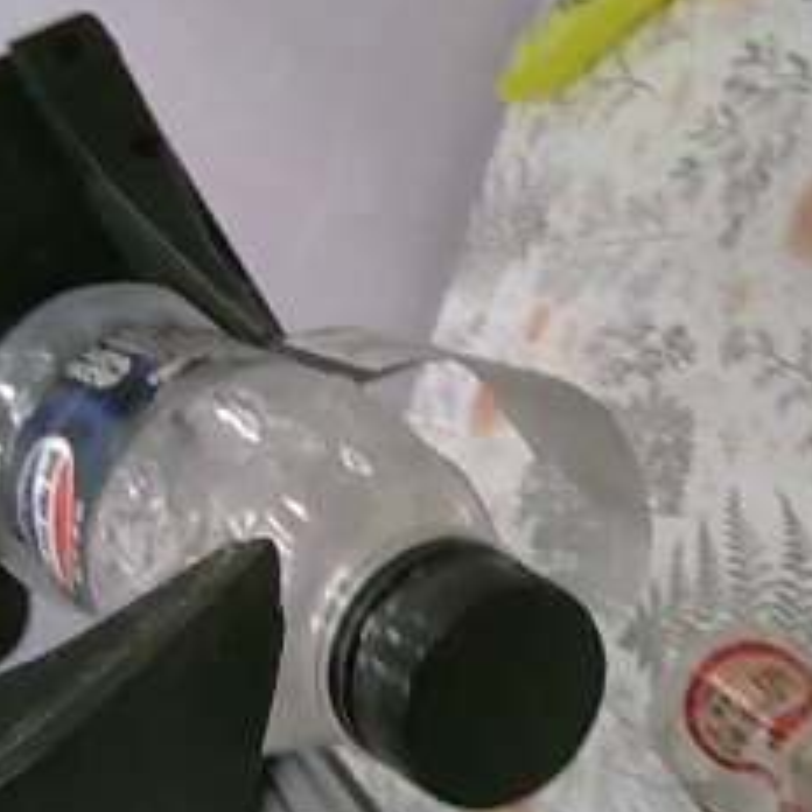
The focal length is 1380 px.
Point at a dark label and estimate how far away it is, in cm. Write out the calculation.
Pixel: (103, 390)
Edge pixels: (34, 551), (149, 327)
Size in pixels = sqrt((149 - 34)**2 + (551 - 327)**2) = 252 px
True size ~ 4.0 cm
Distance from the camera = focal length * true size / size in pixels = 1380 * 4.0 / 252 = 21.9 cm
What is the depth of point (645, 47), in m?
0.715
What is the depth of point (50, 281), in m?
0.327
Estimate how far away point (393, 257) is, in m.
0.883
